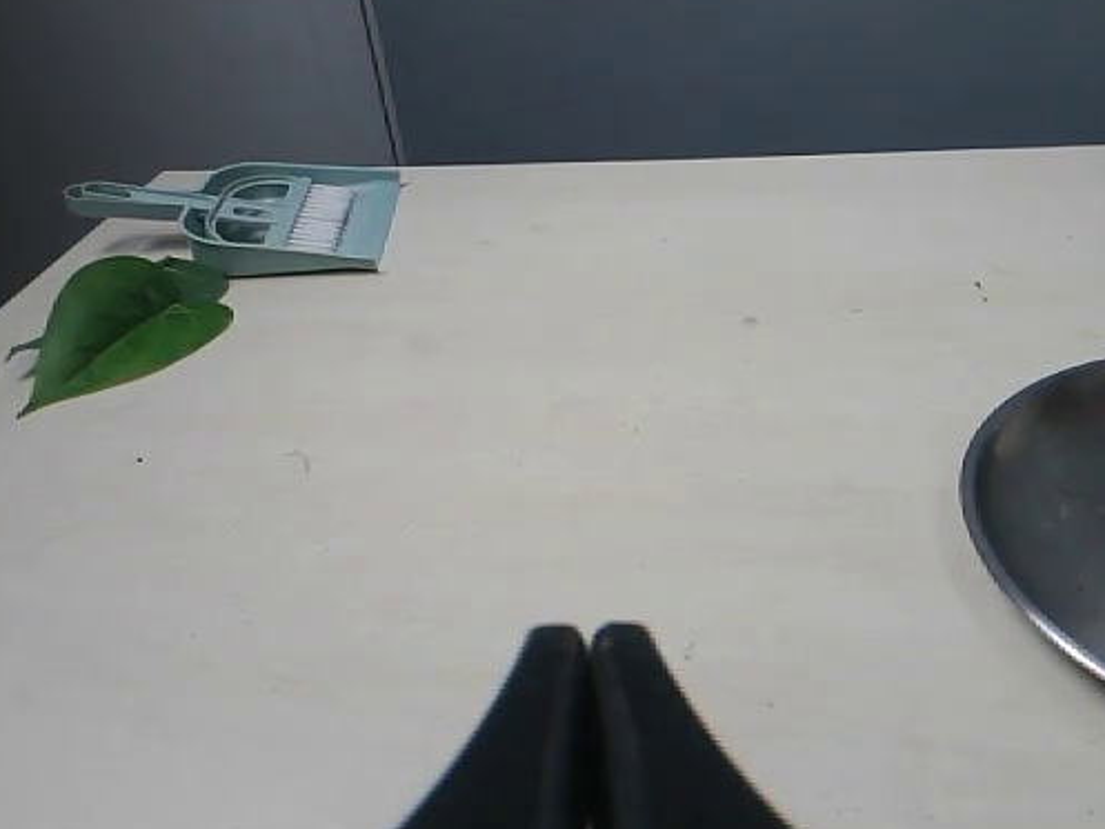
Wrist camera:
Q1. Before the grasp: does the green leaf seen at [125, 316] fit within a 5.6 cm grip aperture? Yes or no?
A1. no

Q2. How much distance separates the camera from the small dustpan seen at [259, 216]?
A2. About 62.2 cm.

